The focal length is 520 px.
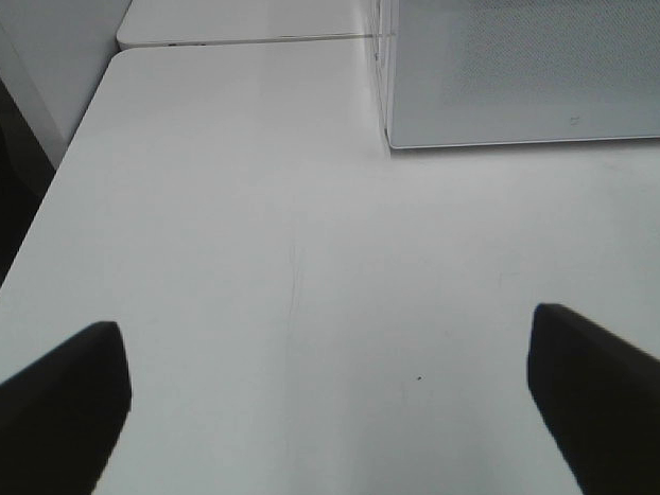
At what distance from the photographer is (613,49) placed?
443mm

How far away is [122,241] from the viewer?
48.6cm

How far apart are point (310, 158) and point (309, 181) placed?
0.04 meters

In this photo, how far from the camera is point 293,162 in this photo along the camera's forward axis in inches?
21.38

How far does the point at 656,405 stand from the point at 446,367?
321 mm

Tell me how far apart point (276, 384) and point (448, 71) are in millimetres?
301

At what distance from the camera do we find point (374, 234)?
47.6cm

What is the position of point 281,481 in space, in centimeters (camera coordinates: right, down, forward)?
(-3.1, 15.1, 34.8)

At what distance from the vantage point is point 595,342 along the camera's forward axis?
99mm

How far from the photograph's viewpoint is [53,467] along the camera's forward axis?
9.3 centimetres

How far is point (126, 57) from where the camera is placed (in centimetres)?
69.0

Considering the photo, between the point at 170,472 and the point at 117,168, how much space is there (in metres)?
0.33

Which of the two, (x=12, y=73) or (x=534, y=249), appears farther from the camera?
(x=12, y=73)

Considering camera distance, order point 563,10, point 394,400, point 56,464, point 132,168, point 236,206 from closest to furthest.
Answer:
point 56,464 → point 394,400 → point 563,10 → point 236,206 → point 132,168

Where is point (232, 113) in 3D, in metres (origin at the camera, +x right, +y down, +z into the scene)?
(-0.113, -0.155, 0.602)

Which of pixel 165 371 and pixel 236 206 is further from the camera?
pixel 236 206

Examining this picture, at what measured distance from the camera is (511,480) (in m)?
0.34

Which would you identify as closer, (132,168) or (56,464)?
(56,464)

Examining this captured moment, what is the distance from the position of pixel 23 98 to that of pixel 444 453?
1.677ft

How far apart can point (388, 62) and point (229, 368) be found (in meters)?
0.29

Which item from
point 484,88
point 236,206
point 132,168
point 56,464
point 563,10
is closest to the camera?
point 56,464

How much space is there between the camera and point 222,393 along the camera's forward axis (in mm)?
388

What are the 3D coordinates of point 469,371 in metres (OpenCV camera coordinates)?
(0.102, 0.091, 0.390)
